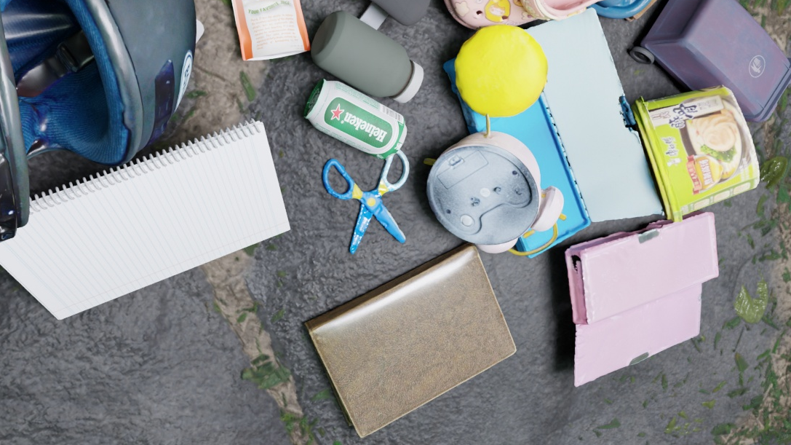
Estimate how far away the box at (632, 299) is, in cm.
80.6
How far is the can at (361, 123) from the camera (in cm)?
68.5
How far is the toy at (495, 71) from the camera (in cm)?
67.2
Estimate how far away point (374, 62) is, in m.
0.636
